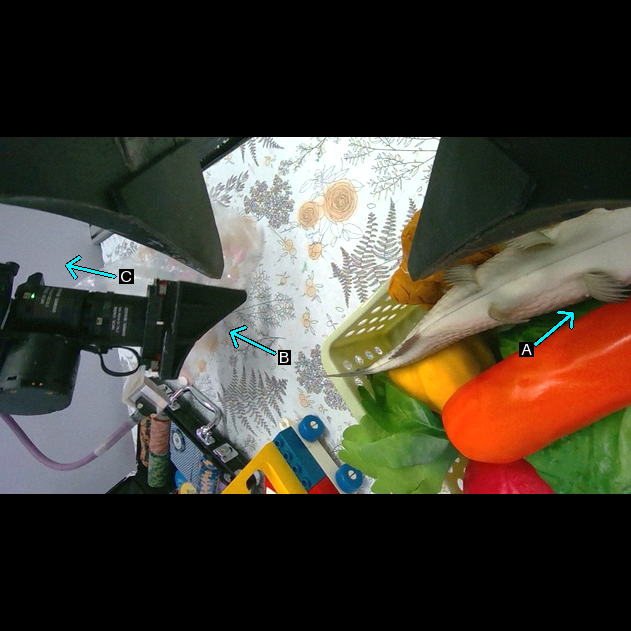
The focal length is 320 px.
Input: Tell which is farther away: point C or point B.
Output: point C
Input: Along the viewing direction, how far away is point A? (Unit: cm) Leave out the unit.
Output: 16.5
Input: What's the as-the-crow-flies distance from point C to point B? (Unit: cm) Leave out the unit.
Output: 51.5
